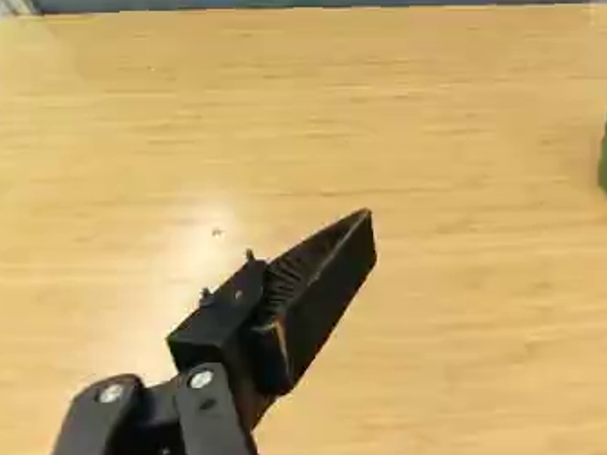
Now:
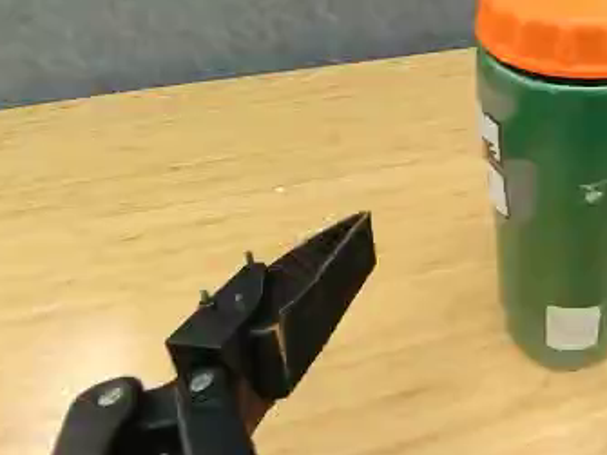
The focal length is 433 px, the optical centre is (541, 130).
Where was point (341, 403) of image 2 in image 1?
[499, 200]
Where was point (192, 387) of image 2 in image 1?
on the gripper
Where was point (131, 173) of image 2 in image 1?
[344, 60]
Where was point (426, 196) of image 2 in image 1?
[544, 101]
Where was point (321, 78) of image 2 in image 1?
[462, 13]
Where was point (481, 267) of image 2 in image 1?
[582, 147]
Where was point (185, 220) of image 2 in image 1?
[387, 93]
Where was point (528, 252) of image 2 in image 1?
out of view
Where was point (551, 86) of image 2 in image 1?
out of view
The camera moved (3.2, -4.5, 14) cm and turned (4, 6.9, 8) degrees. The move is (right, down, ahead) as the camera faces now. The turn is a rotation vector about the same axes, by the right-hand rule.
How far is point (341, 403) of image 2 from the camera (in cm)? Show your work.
In image 1: (499, 200)
Lens distortion: small
With the camera's turn undone = (499, 200) rotated by (-4, -6.9, -8) degrees = (457, 242)
Disparity in y = 242 − 403 = -161 px
Pixels from centre = 242 − 130 = 112 px
Depth = (focal length × move down − pixels from centre × move ahead) ÷ disparity = (433 × (-4.5) − 112 × 14) ÷ (-161) = (-1948.5 − 1568) ÷ (-161) = -3516.5 ÷ (-161) = 21.8 cm
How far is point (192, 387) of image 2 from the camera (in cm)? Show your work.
In image 1: it moves with the camera, so can't triangulate
Estimated depth ≈ 9.8 cm
